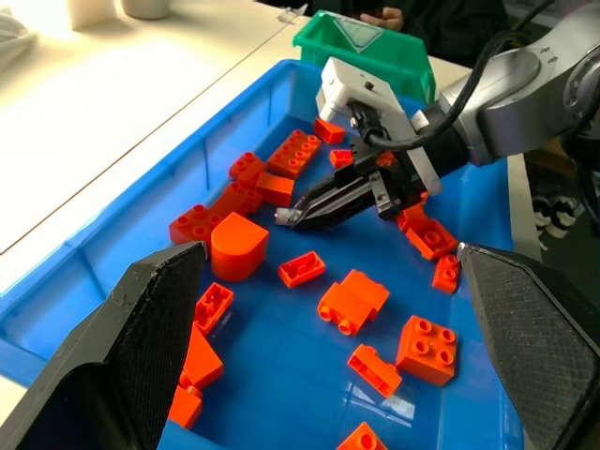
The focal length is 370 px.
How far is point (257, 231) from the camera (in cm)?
23.6
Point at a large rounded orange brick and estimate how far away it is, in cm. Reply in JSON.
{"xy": [238, 241], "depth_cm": 22.8}
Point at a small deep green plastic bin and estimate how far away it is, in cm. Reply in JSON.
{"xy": [395, 56], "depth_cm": 45.2}
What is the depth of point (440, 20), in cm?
89.5
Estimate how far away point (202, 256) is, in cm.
9.5
